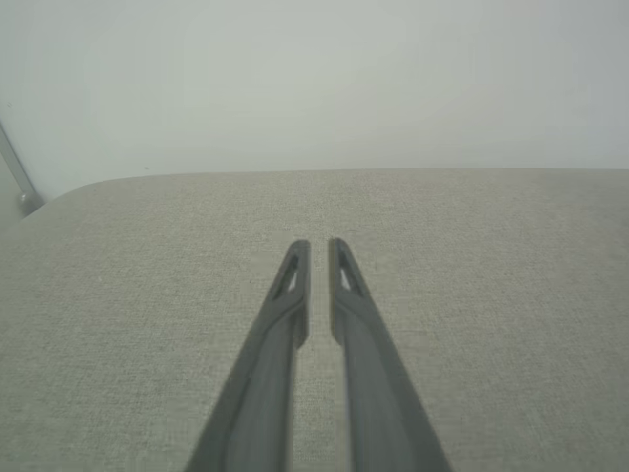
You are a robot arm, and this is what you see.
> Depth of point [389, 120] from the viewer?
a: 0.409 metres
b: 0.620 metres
b
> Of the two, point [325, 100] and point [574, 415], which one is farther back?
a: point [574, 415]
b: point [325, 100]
b
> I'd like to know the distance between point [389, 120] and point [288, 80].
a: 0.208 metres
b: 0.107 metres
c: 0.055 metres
a
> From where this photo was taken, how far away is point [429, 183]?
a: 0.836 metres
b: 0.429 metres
b
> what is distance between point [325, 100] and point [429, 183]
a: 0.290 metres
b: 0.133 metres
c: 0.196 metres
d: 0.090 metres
a
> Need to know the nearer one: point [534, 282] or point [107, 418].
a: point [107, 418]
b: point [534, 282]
a
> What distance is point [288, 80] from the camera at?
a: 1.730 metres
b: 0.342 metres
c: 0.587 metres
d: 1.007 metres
c
